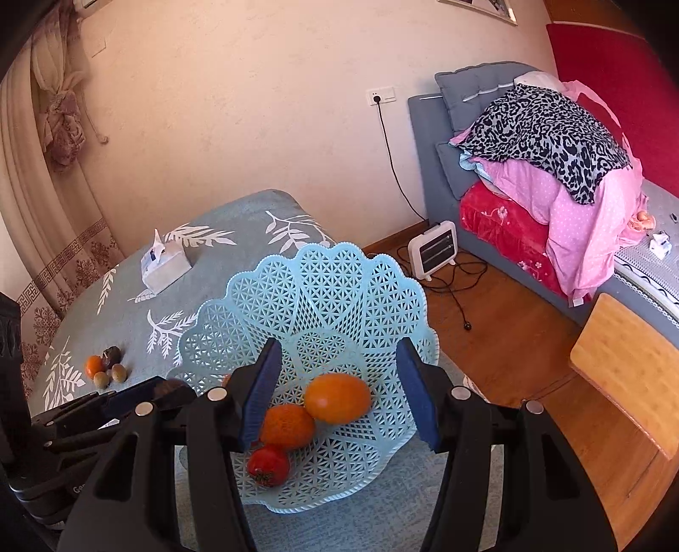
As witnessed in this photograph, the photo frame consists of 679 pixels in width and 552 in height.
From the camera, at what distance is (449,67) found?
3.713 ft

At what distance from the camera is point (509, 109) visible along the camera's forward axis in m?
0.906

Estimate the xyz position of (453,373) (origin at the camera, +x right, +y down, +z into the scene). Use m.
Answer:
(0.089, 0.072, 0.175)

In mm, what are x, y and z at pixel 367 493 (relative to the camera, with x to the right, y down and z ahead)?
(19, 128, 116)

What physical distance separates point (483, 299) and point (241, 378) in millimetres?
1261

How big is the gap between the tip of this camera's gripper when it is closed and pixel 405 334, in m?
0.062

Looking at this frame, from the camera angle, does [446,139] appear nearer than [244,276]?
No

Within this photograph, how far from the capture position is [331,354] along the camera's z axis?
0.212 metres

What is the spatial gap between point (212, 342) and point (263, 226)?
297 mm

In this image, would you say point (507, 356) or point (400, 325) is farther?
point (507, 356)

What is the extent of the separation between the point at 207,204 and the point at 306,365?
1134 mm

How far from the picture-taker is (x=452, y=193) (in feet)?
4.218

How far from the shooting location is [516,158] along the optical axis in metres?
0.822

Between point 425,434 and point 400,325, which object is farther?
point 400,325

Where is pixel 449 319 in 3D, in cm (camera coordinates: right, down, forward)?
(51.1, 18.5, 109.6)

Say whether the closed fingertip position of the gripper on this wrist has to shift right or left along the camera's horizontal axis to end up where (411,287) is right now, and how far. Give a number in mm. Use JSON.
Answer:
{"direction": "right", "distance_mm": 48}

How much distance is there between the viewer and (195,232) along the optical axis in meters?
0.538

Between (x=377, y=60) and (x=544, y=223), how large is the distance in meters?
1.145

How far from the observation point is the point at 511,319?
3.196ft

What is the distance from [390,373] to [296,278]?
0.128 m

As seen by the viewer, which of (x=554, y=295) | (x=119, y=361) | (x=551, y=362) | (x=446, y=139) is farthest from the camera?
(x=446, y=139)

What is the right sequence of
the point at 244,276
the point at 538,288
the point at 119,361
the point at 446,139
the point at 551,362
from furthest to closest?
the point at 446,139 → the point at 538,288 → the point at 551,362 → the point at 119,361 → the point at 244,276

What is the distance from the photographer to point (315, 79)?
98.6 centimetres

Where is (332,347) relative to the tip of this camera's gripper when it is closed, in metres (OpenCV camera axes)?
(-0.004, 0.022, 0.088)

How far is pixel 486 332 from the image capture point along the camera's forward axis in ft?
3.205

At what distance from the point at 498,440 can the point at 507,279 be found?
136.3 centimetres

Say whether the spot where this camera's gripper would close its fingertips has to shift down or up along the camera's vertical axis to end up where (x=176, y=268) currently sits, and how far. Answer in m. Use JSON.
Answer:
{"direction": "up", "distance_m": 0.054}
